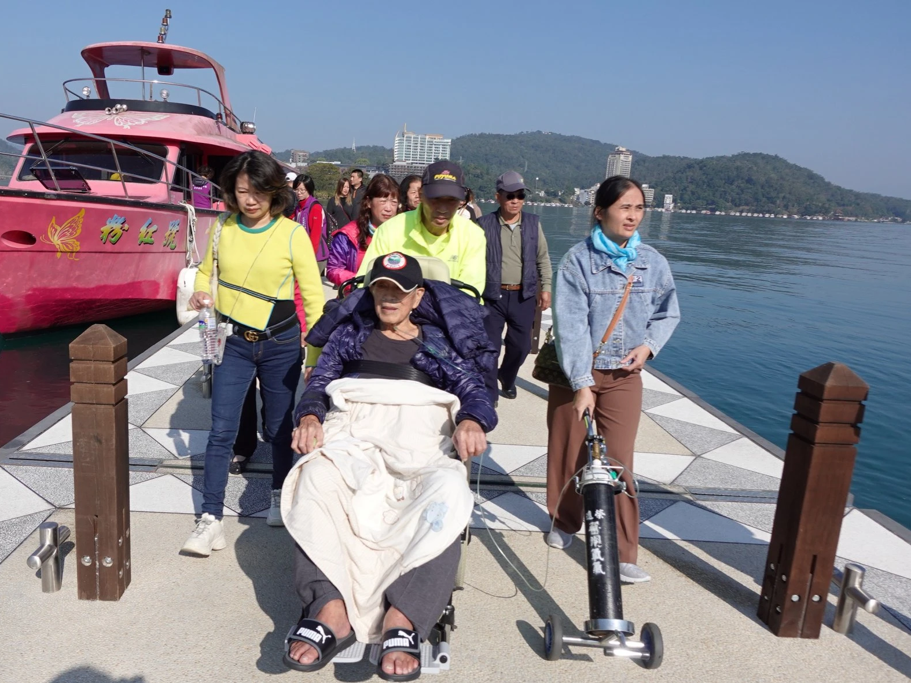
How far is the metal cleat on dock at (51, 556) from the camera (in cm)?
301.4
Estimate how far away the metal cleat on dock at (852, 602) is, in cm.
288.1
